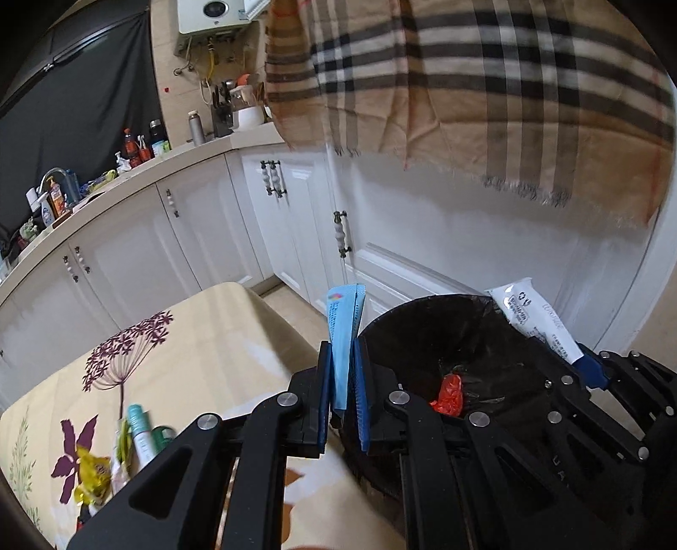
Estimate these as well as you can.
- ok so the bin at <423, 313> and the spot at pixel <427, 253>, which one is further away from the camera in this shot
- The spot at pixel <427, 253>.
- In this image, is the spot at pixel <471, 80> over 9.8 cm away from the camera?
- Yep.
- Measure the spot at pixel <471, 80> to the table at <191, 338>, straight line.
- 39.6 cm.
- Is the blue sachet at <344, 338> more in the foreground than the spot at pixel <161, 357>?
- Yep.
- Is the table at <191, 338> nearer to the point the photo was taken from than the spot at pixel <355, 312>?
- Nope.
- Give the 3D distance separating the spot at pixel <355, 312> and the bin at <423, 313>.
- 22.8 cm.
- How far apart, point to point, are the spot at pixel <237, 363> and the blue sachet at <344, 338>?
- 13.2 cm.
